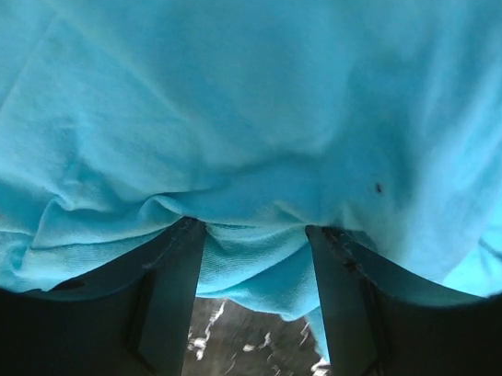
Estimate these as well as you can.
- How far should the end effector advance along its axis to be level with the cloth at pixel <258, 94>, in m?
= 0.011
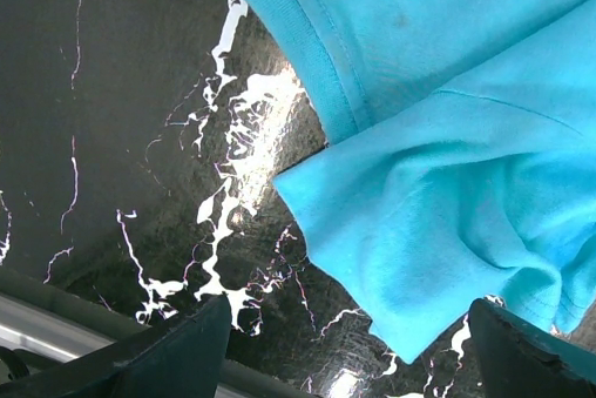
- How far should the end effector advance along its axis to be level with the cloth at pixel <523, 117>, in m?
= 0.068
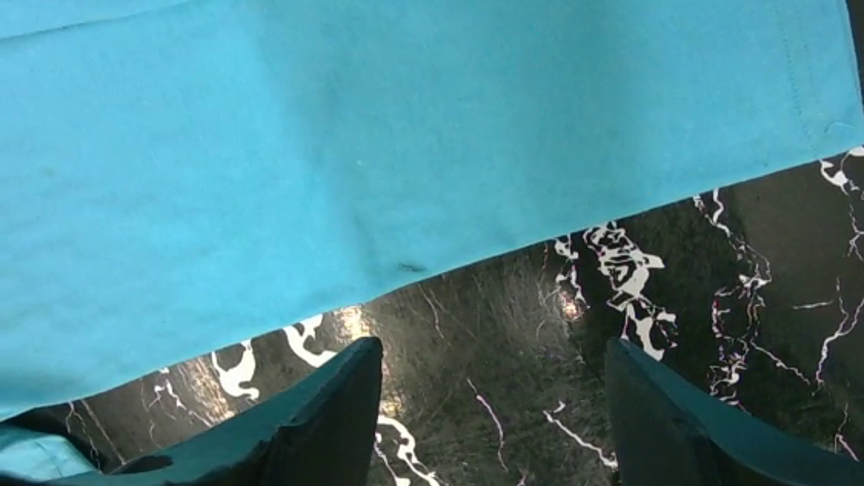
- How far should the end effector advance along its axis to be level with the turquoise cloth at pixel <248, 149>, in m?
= 0.105
